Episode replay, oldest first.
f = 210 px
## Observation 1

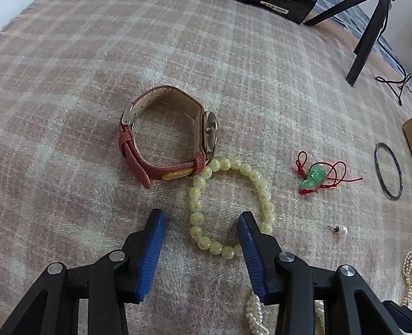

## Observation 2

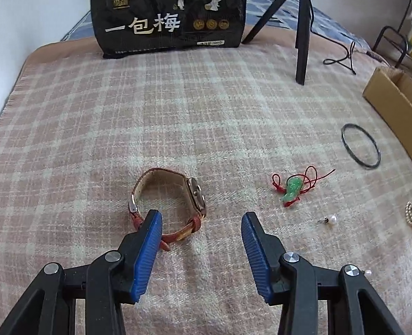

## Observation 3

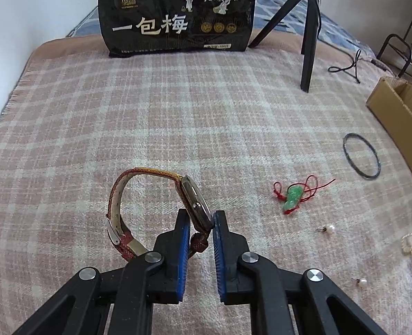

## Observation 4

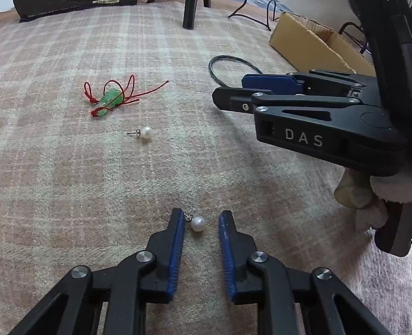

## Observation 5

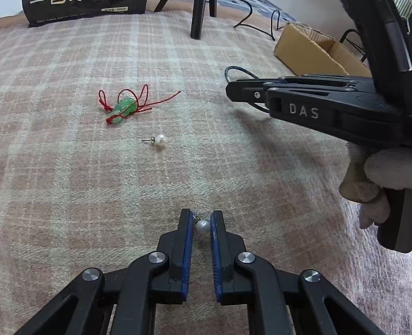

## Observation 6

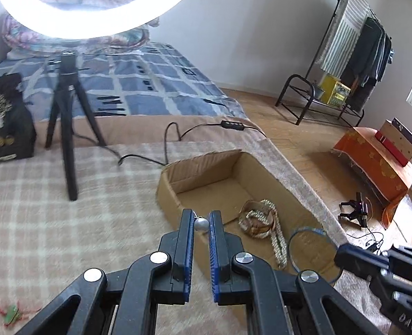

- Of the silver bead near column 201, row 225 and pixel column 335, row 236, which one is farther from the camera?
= pixel column 335, row 236
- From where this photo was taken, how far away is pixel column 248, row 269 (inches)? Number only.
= 2.9
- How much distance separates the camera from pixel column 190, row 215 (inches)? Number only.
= 4.4
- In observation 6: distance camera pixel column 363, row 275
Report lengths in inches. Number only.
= 4.7
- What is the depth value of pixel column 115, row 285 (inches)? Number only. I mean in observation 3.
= 2.6
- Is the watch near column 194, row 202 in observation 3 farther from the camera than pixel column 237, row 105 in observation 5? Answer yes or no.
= no
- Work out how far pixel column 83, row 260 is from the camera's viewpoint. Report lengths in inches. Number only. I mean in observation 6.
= 8.0
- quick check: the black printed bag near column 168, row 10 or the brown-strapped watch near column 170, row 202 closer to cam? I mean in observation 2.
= brown-strapped watch
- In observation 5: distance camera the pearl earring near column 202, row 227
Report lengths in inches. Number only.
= 4.9
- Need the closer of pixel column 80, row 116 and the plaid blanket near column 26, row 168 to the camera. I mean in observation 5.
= plaid blanket near column 26, row 168
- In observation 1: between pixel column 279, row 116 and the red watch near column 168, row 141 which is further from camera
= pixel column 279, row 116
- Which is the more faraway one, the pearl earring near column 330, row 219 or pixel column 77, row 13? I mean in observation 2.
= pixel column 77, row 13
